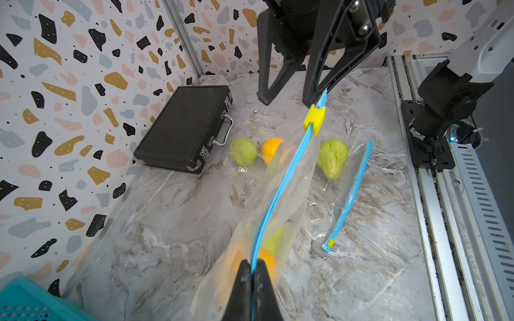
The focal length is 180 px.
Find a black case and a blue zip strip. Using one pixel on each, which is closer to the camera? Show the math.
Black case: pixel (175, 145), depth: about 49.6 cm
Blue zip strip: pixel (354, 191), depth: about 39.6 cm
Compare the depths: 39.6 < 49.6
Answer: blue zip strip
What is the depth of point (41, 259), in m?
0.39
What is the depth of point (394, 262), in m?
0.33
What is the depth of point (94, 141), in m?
0.47
